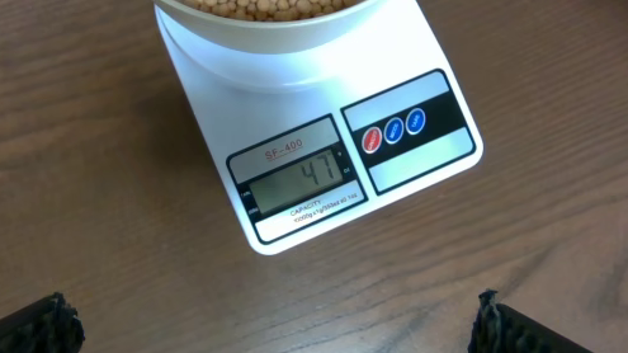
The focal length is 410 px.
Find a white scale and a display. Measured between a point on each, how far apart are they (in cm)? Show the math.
White scale: at (339, 128), depth ≈ 24.3 cm
Display: at (307, 175), depth ≈ 24.1 cm
Offset across the image ≈ 3.4 cm
Depth offset = 24.3 - 24.1 = 0.2 cm
Straight-line distance = √(offset across the image² + depth offset²) = √(3.4² + 0.2²) = 3.4 cm
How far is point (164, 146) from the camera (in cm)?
26.0
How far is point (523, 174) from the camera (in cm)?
26.1
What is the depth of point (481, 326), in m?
0.09
